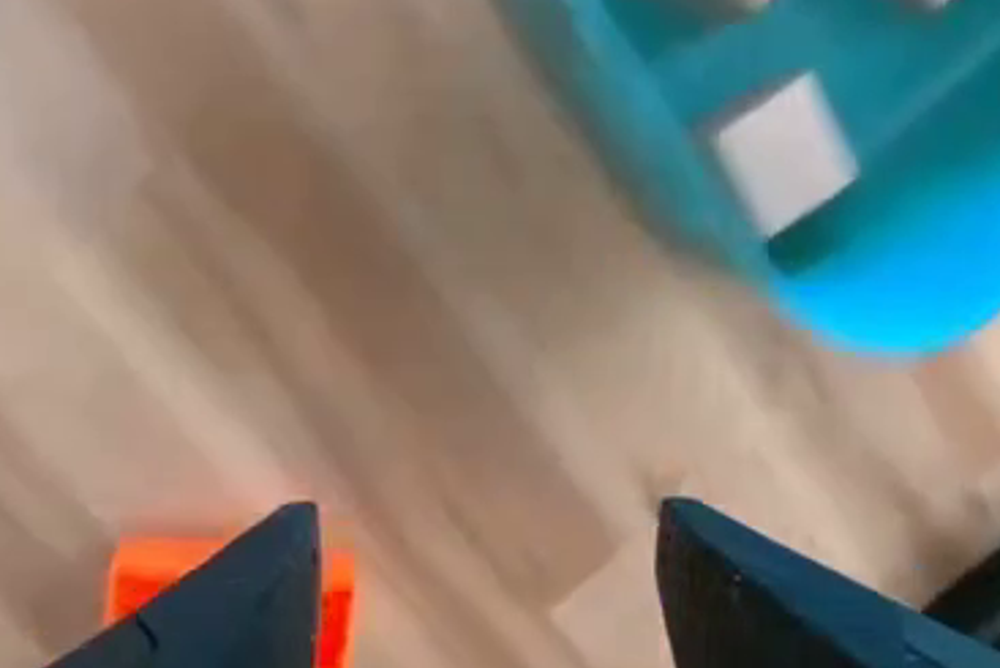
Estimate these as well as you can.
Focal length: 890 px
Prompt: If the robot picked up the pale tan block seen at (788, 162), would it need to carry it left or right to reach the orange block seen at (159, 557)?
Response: left

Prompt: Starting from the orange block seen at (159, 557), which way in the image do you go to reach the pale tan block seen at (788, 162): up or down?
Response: up

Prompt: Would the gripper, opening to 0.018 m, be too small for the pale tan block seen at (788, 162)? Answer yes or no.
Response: yes

